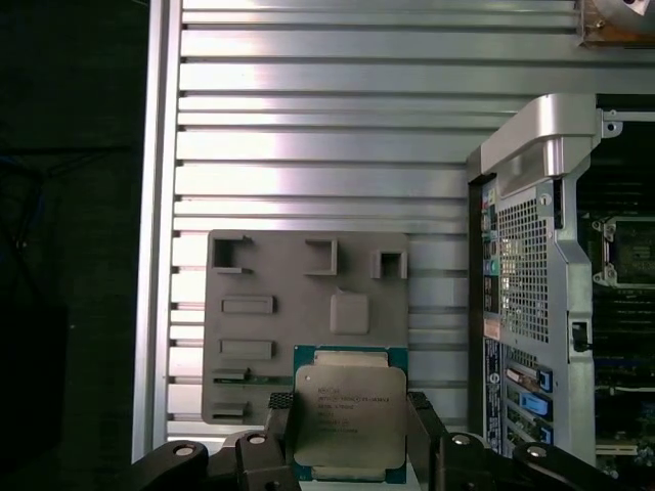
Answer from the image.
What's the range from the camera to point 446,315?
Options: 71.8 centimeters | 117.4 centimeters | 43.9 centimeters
43.9 centimeters
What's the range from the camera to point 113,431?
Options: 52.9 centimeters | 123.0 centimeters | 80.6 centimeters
123.0 centimeters
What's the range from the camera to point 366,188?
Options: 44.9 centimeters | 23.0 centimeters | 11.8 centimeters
44.9 centimeters
